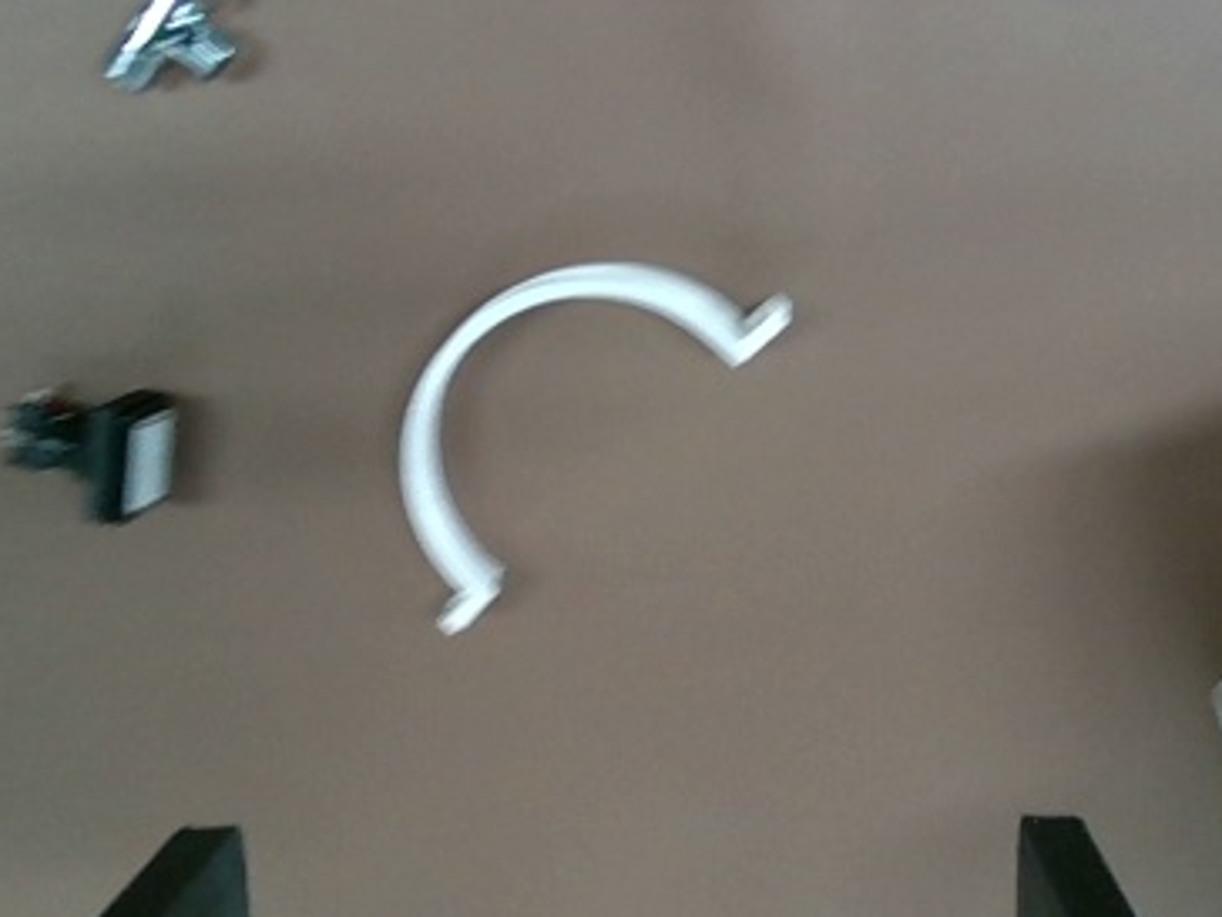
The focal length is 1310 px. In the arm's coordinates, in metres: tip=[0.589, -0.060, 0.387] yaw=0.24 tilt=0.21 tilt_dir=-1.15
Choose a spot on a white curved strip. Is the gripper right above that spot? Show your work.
White curved strip: pixel (730, 330)
Going straight down, the gripper lands at: (659, 233)
Offset right in the picture ≈ 0.027 m
Offset up in the picture ≈ -0.040 m
Picture right, in the arm's axes = (cos(yaw), sin(yaw)) = (cos(0.24), sin(0.24)) = (0.971, 0.238)
Picture up, in the arm's axes = (-sin(yaw), cos(yaw)) = (-0.238, 0.971)
Move = offset right × picture right + offset up × picture up = 0.027 × (0.971, 0.238) + (-0.040) × (-0.238, 0.971) = (0.036, -0.032) m
Target = tip + move = (0.589, -0.060) + (0.036, -0.032) = (0.625, -0.092) m
Distance to move = √(0.036² + (-0.032)²) = 0.048 m
Lined up (within 0.02 m)? 0.048 ≥ 0.02, so no
